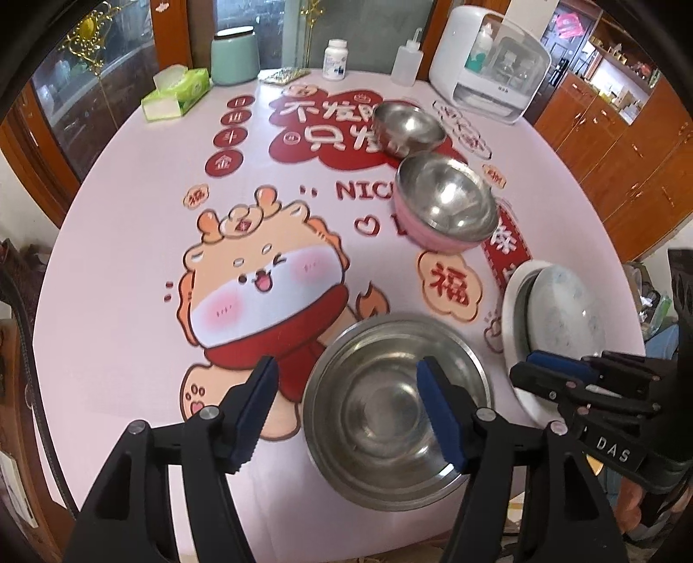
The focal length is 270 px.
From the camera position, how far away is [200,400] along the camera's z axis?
198 mm

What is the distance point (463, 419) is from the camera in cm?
7.3

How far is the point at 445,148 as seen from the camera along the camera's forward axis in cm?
39.4

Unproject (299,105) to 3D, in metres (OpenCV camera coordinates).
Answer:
(-0.081, -0.342, 0.393)

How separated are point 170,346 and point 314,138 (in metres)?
0.339

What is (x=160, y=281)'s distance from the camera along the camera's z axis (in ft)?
0.767

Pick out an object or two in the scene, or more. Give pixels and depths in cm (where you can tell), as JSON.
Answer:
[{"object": "pink-sided steel bowl", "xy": [446, 204], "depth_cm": 28.7}, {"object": "white plate", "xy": [513, 303], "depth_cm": 26.0}, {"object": "patterned glass dish", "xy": [568, 316]}, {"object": "squeeze bottle", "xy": [407, 61]}, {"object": "green canister", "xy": [234, 54]}, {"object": "white appliance", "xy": [490, 65]}]

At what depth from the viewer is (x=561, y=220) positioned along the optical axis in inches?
15.06

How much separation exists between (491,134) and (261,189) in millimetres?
534

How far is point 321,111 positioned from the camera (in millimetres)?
391

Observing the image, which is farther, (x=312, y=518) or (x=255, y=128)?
(x=255, y=128)

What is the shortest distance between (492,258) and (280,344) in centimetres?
27.5

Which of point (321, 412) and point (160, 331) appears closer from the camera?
point (321, 412)

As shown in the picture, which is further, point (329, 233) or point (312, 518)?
point (329, 233)

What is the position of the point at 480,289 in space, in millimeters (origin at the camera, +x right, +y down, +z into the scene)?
(160, -5, 284)

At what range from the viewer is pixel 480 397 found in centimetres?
18.6

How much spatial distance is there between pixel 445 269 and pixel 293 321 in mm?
176

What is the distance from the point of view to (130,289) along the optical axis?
224mm
